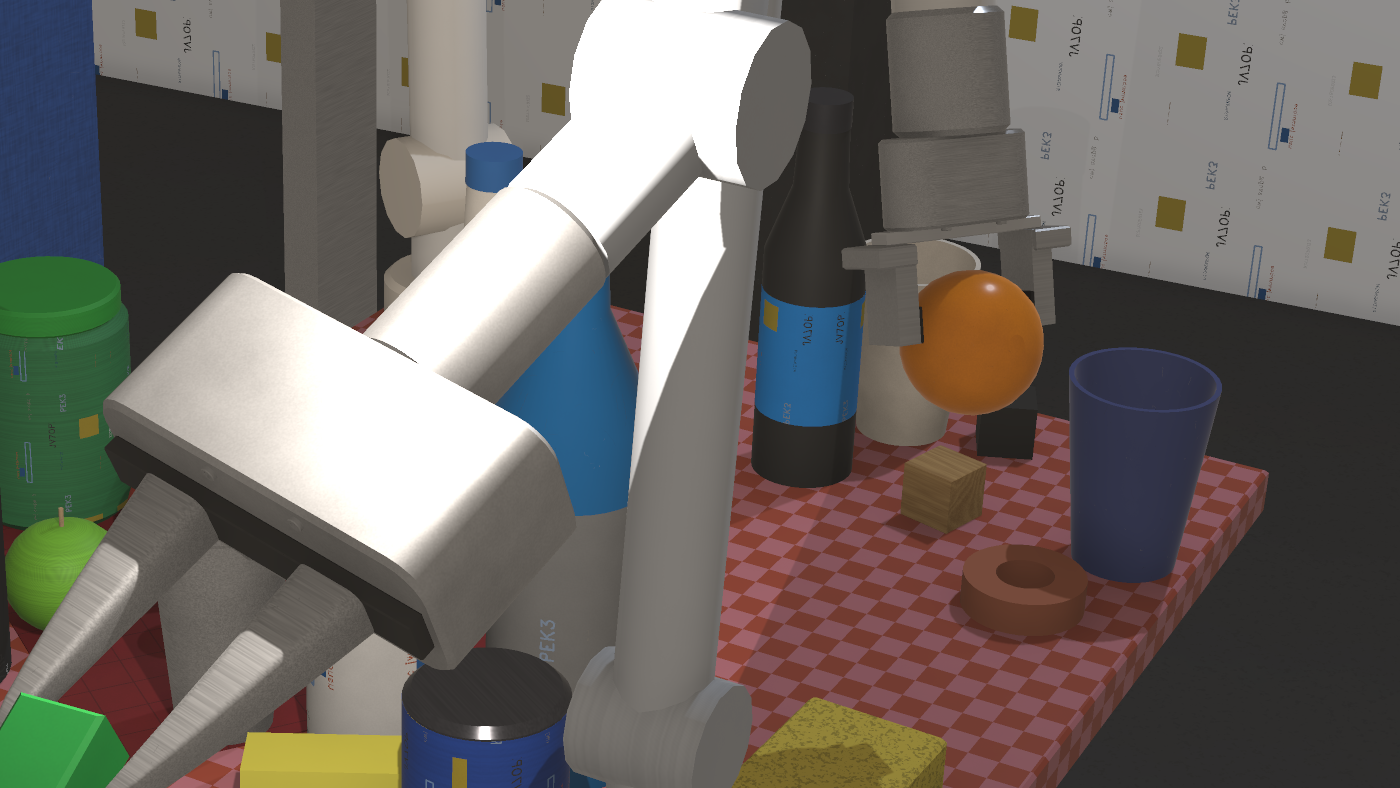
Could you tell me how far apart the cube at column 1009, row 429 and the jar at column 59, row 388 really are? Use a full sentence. distance from the cube at column 1009, row 429 to the jar at column 59, row 388 is roughly 56 centimetres
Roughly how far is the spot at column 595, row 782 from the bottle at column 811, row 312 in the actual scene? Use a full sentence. From the spot at column 595, row 782 to the bottle at column 811, row 312 it is 36 centimetres.
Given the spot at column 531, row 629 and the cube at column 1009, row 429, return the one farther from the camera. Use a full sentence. Looking at the spot at column 531, row 629 and the cube at column 1009, row 429, the one further back is the cube at column 1009, row 429.
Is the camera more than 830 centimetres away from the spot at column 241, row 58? No
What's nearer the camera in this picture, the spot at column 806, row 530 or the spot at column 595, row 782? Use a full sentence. When the spot at column 806, row 530 and the spot at column 595, row 782 are compared by distance to the camera, the closer is the spot at column 595, row 782.
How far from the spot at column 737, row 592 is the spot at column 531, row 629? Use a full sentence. A string stretched from the spot at column 531, row 629 to the spot at column 737, row 592 would measure 24 centimetres.
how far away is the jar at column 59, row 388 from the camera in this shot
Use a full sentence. The estimated depth of the jar at column 59, row 388 from the camera is 152 centimetres.
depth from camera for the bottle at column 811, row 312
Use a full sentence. Measured from the camera, the bottle at column 811, row 312 is 161 centimetres away.
